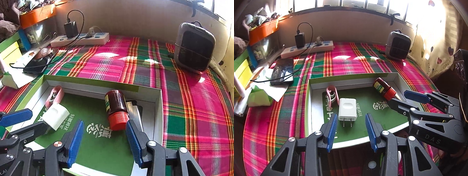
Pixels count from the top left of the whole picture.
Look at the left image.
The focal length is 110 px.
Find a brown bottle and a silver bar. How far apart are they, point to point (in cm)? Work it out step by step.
Brown bottle: at (116, 107), depth: about 15.1 cm
Silver bar: at (135, 113), depth: about 16.3 cm
Difference across the image: about 3.4 cm
Depth difference = 16.3 - 15.1 = 1.2 cm
Total distance = sqrt(difference across the image^2 + depth difference^2) = sqrt(3.4^2 + 1.2^2) = 3.6 cm
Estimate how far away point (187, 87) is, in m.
0.20
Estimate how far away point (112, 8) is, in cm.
37.6
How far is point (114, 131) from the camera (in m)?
0.16
